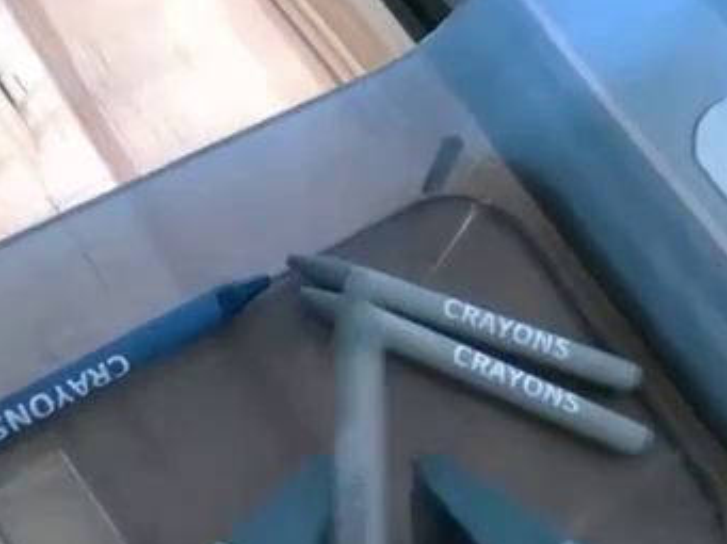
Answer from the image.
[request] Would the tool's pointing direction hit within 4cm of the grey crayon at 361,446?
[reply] Yes.
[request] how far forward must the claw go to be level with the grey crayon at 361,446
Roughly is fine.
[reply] 0.04m.
